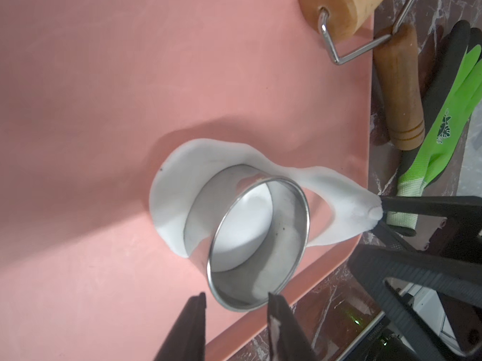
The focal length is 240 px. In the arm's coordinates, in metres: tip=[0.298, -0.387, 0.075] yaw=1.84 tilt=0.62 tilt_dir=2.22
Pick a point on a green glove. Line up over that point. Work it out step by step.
Green glove: at (455, 94)
Where the gripper would land: (204, 270)
Gap right in the picture ≈ 0.327 m
Gap up in the picture ≈ 0.083 m
Picture right, in the arm's axes = (cos(yaw), sin(yaw)) = (cos(1.84), sin(1.84)) = (-0.266, 0.964)
Picture up, in the arm's axes = (-sin(yaw), cos(yaw)) = (-0.964, -0.266)
Move = gap right * picture right + gap up * picture up = 0.327 * (-0.266, 0.964) + 0.083 * (-0.964, -0.266) = (-0.167, 0.293) m
New position = tip + move = (0.298, -0.387) + (-0.167, 0.293) = (0.131, -0.094) m
Distance to move = sqrt((-0.167)^2 + 0.293^2) = 0.337 m
Lined up before moving (within 0.02 m)? 0.337 >= 0.02, so no
